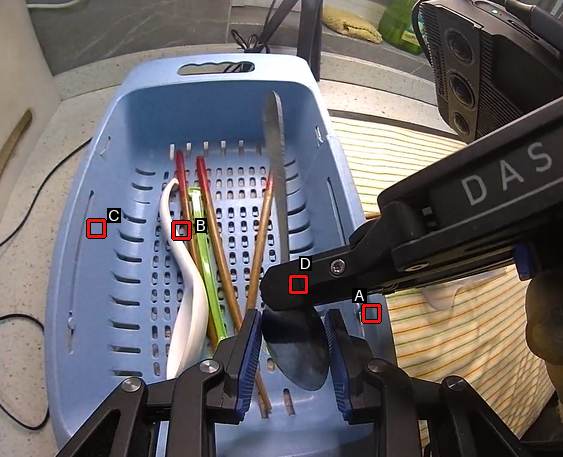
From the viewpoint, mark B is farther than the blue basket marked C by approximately 58mm.
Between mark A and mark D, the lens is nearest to mark D.
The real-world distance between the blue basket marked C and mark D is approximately 145mm.
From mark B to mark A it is 159mm.
